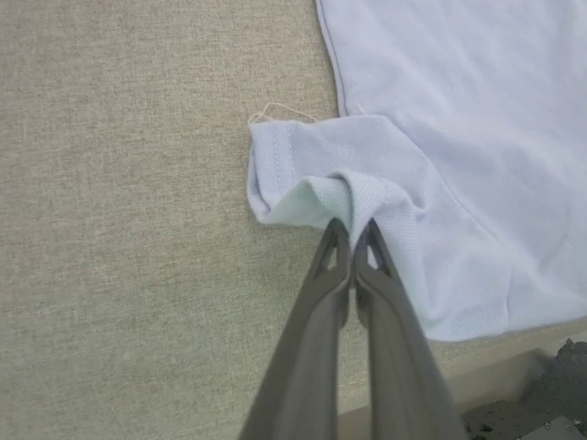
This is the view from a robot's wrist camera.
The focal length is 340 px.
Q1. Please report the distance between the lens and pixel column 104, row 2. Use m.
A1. 0.172

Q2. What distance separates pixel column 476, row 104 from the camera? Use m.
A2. 0.186

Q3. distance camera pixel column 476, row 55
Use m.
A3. 0.189

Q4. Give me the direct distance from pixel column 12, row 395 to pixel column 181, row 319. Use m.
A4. 0.076

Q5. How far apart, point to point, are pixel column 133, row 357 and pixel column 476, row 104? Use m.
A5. 0.226

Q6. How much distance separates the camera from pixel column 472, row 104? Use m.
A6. 0.186

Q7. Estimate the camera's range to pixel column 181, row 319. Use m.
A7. 0.168

